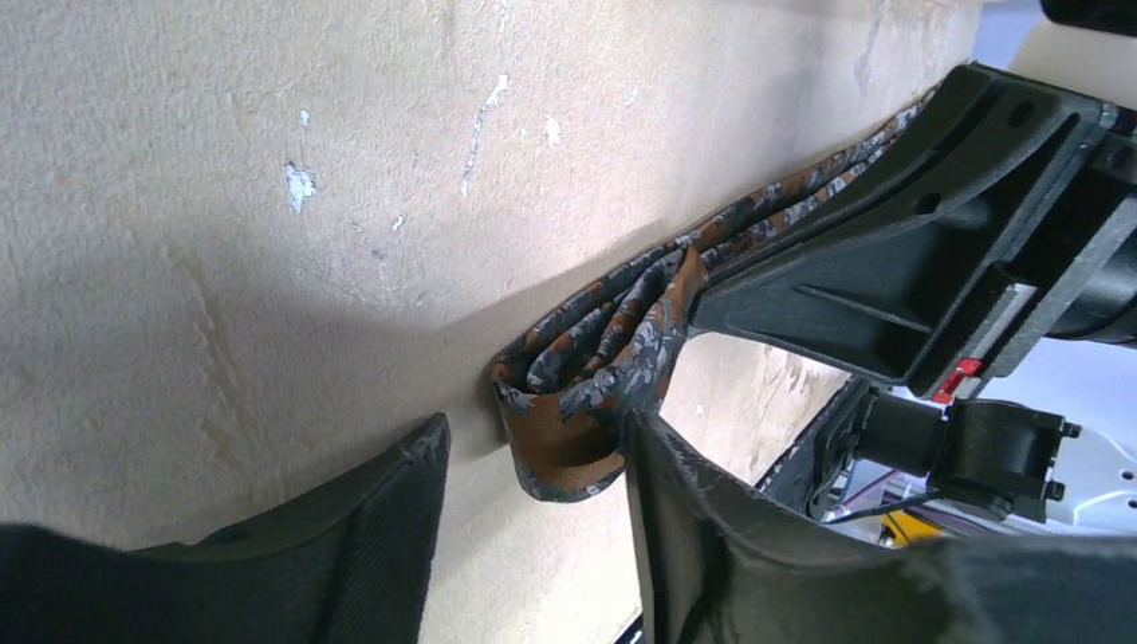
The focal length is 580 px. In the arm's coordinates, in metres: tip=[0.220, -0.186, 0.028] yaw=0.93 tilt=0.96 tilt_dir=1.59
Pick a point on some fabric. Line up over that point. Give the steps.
Fabric: at (586, 368)
Where the gripper would land: (547, 425)
Error right in the picture ≈ 0.020 m
Error up in the picture ≈ 0.009 m
Picture right, in the arm's axes = (cos(yaw), sin(yaw)) = (cos(0.93), sin(0.93)) = (0.598, 0.802)
Picture up, in the arm's axes = (-sin(yaw), cos(yaw)) = (-0.802, 0.598)
Move = error right · picture right + error up · picture up = 0.020 · (0.598, 0.802) + 0.009 · (-0.802, 0.598) = (0.005, 0.021) m
New position = tip + move = (0.220, -0.186) + (0.005, 0.021) = (0.225, -0.165) m
Length of the move = √(0.005² + 0.021²) = 0.022 m
Lined up before moving (within 0.02 m)? 0.022 ≥ 0.02, so no
